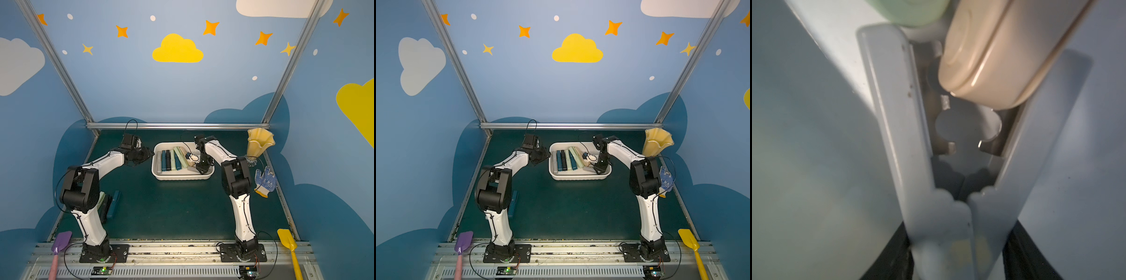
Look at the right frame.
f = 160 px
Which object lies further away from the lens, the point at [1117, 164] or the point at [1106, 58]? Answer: The point at [1117, 164]
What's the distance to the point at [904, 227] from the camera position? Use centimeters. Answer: 8.4cm
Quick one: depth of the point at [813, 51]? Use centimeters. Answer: 7.3cm
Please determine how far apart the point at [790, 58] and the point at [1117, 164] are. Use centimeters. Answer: 18.7cm
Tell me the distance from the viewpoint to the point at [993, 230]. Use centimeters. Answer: 8.0cm
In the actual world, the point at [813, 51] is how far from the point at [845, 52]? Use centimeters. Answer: 1.4cm
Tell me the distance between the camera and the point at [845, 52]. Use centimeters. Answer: 7.3cm
